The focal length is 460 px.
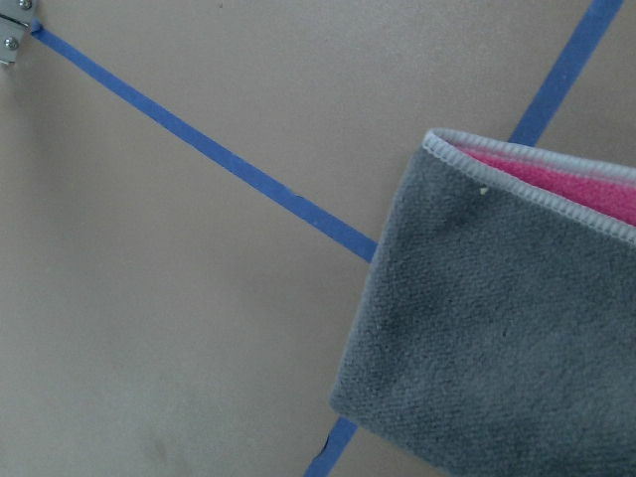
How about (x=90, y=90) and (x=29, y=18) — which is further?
(x=29, y=18)

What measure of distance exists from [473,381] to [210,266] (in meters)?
0.155

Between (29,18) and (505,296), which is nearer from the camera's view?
(505,296)

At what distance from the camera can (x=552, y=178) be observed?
0.170m

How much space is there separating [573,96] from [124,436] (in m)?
0.311

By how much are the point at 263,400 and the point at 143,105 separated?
198mm

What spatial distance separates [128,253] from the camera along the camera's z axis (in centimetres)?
29.8

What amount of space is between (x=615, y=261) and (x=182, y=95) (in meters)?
0.240

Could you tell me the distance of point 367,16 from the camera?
0.218 meters

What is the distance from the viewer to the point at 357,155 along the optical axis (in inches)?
8.58

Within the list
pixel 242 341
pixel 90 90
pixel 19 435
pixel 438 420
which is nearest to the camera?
pixel 438 420

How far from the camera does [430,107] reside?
0.660ft

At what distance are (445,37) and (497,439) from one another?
16.4 cm

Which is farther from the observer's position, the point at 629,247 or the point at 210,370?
the point at 210,370

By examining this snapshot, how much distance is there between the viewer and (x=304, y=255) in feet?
0.758

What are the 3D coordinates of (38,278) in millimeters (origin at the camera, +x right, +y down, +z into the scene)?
(-213, 32, 348)

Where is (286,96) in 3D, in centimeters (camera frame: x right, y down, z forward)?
(-1.6, -7.3, 23.9)

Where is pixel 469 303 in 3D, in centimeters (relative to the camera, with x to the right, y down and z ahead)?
(5.7, 2.5, 17.4)

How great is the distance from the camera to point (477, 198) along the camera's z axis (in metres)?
0.174

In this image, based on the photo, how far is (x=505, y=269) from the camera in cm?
17.1

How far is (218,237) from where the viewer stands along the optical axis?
0.260 m

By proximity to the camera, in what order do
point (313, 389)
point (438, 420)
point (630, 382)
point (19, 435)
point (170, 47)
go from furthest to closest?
1. point (19, 435)
2. point (170, 47)
3. point (313, 389)
4. point (438, 420)
5. point (630, 382)

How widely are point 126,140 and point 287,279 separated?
0.155m
